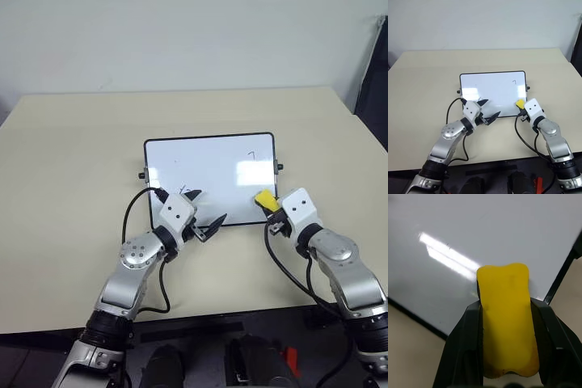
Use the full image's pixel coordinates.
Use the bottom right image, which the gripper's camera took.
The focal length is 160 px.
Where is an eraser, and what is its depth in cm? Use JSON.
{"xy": [505, 315], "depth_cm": 9.0}
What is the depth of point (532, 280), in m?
0.12
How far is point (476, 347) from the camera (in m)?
0.06
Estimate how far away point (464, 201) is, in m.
0.13
